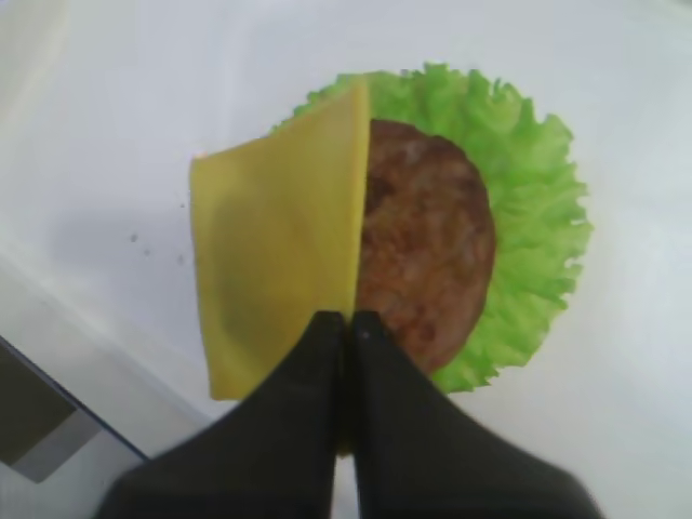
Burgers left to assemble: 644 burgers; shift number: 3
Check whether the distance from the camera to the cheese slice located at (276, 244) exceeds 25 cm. no
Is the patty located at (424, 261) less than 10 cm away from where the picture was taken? no
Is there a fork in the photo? No, there isn't.
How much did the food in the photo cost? Can't tell from the photo.
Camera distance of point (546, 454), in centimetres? roughly 19.3 cm
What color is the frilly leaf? Bright green
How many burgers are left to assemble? There are 644 burgers left to assemble.
